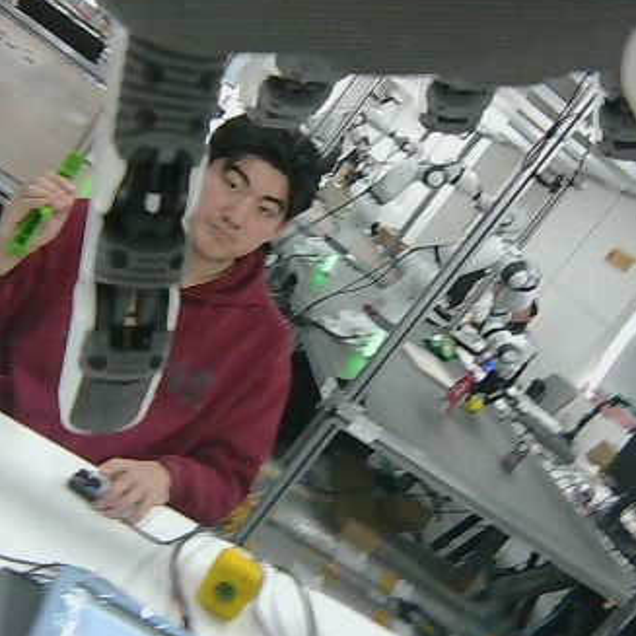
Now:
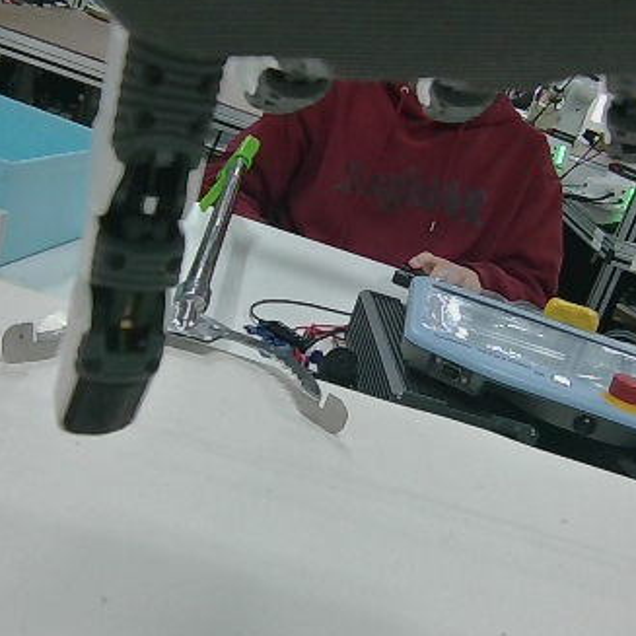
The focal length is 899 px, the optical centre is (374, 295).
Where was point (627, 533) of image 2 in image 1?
out of view
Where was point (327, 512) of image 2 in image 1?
out of view
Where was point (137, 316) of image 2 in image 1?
moved
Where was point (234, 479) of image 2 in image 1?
out of view
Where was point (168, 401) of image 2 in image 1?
out of view
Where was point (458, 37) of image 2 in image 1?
on the gripper
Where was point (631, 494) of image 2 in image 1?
out of view
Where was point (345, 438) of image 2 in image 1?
out of view
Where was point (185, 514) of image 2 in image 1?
out of view
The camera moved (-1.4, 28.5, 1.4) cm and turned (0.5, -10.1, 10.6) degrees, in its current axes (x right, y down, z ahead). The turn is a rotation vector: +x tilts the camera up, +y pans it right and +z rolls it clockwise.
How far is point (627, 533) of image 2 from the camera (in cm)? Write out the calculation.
In image 1: out of view, so can't triangulate
Depth by eye ≈ 51.4 cm
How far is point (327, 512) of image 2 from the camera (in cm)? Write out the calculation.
In image 1: out of view, so can't triangulate
Depth by eye ≈ 43.0 cm
